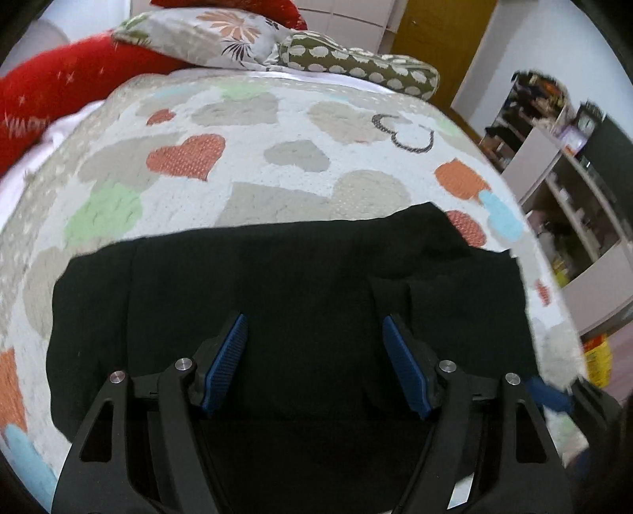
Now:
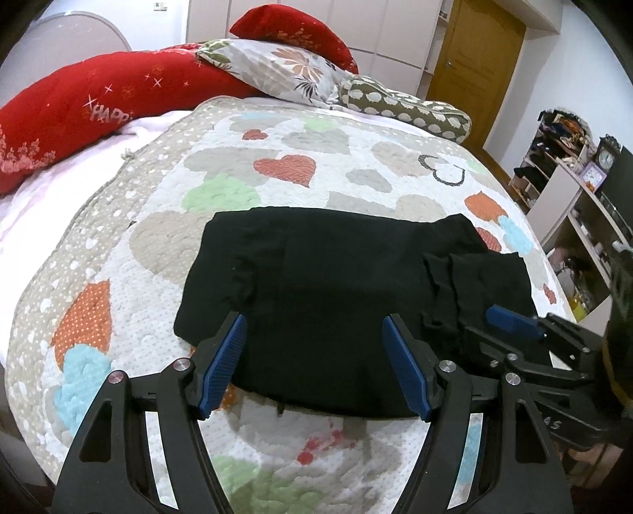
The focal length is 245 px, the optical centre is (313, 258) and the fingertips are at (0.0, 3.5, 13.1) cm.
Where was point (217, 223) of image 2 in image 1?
[62, 279]
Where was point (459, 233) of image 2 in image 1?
[430, 237]
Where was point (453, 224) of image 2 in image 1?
[420, 223]
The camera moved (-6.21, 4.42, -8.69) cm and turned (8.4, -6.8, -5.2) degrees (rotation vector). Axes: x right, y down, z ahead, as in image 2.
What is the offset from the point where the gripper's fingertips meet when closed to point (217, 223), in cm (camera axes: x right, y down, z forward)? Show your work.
In image 1: (62, 279)
Lens distortion: too large to triangulate
Depth by eye ≈ 19.2 cm
Right of the camera ≈ -8.1 cm
Down from the camera ≈ -3.0 cm
From the fingertips = (right, down, depth) - fingertips = (-8.1, -3.0, 19.2) - (0.0, 3.5, 13.1) = (-8.1, -6.5, 6.1) cm
Would closing now pinch that exact spot? no
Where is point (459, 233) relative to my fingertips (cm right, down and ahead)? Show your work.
In image 1: (430, 237)
Lens distortion: large, but it mostly cancels out here
Without the rotation = (430, 237) rotated by (-8.4, 6.8, 5.2) degrees = (468, 286)
Parallax in y = 286 - 233 = 53 px
Pixels from centre = 286 - 258 = 28 px
Depth = (focal length · move down - pixels from centre · move ahead) / parallax = (245 · 4.42 - 28 · (-8.69)) / 53 = (1082.9 - (-243.32)) / 53 = 1326.22 / 53 = 25.0 cm
Right of the camera ≈ 17.3 cm
Down from the camera ≈ -3.0 cm
From the fingertips = (right, down, depth) - fingertips = (17.3, -3.0, 25.0) - (0.0, 3.5, 13.1) = (17.3, -6.5, 11.9) cm
Would closing now pinch that exact spot? no
